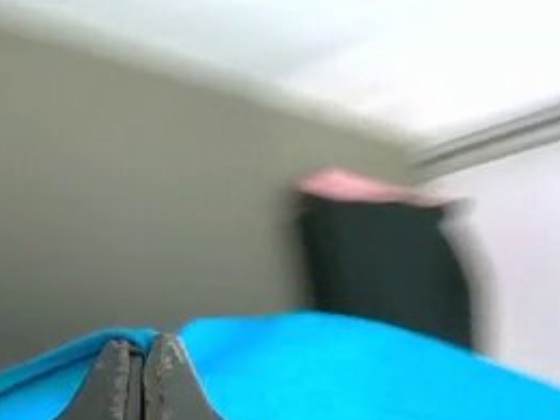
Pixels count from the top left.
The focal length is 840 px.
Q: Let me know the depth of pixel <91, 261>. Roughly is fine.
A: roughly 58 centimetres
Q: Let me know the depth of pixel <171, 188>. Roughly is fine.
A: roughly 67 centimetres
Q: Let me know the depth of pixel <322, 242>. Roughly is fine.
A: roughly 77 centimetres
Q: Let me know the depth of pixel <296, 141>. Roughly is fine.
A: roughly 84 centimetres
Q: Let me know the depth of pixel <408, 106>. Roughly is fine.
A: roughly 90 centimetres
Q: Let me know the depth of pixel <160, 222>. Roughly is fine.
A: roughly 65 centimetres
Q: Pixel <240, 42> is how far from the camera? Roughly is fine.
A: roughly 68 centimetres
